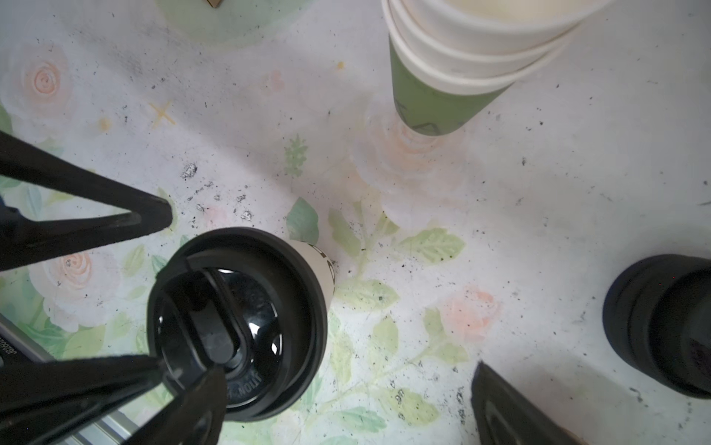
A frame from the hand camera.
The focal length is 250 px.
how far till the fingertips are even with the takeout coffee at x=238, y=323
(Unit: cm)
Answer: ~1.8 cm
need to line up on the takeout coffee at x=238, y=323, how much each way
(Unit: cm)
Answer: Left 4.6 cm, up 0.9 cm
